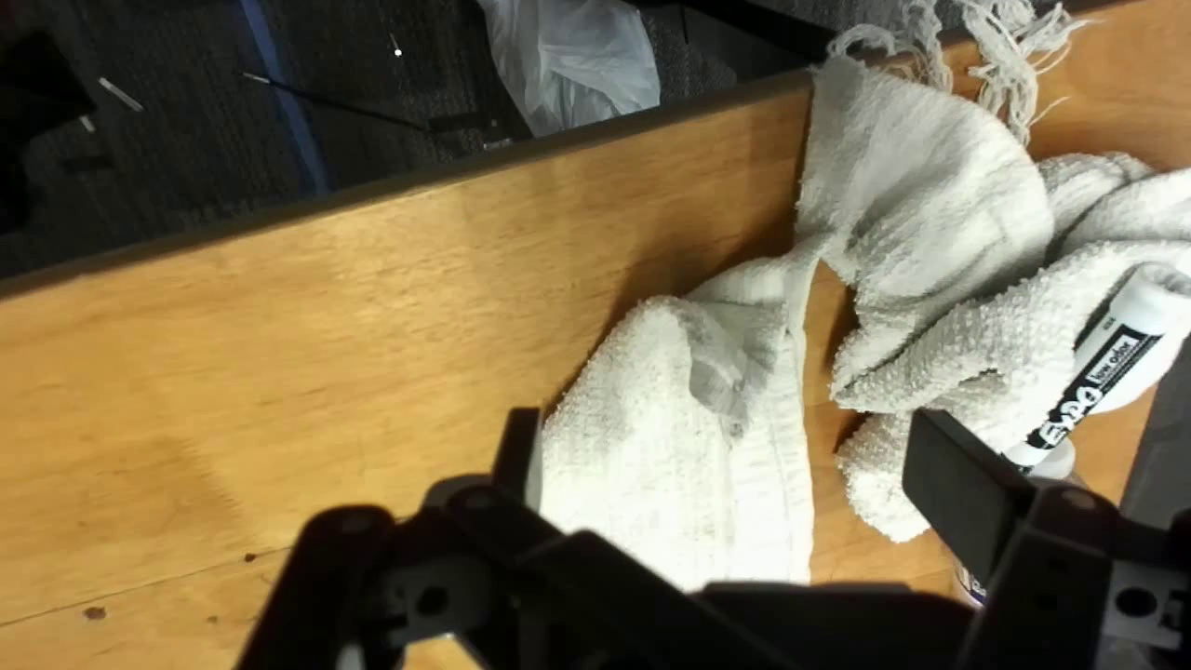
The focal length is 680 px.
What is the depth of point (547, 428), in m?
0.278
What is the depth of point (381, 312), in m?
0.252
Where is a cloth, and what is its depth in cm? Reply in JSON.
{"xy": [675, 466], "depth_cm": 30.3}
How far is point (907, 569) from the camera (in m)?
0.404
